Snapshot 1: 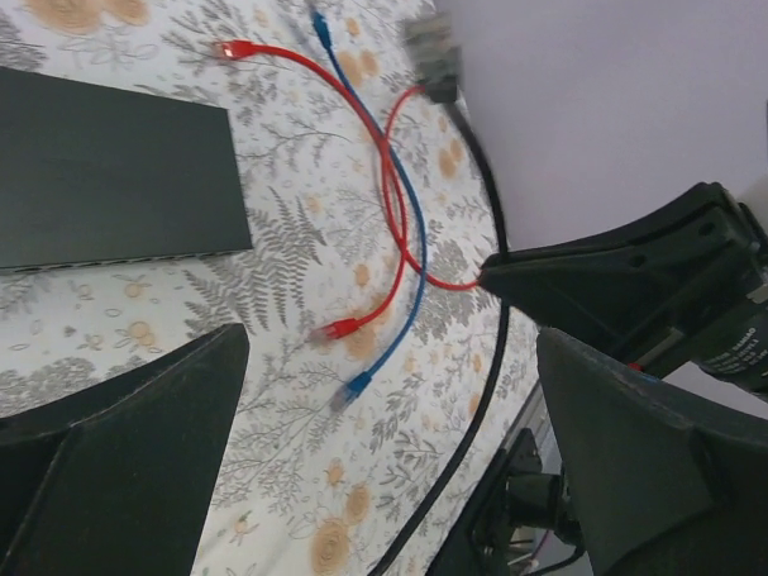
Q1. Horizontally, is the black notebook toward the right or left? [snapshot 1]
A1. left

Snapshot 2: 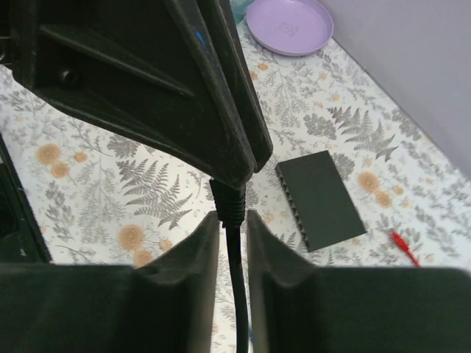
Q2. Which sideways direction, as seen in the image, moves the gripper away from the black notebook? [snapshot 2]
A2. left

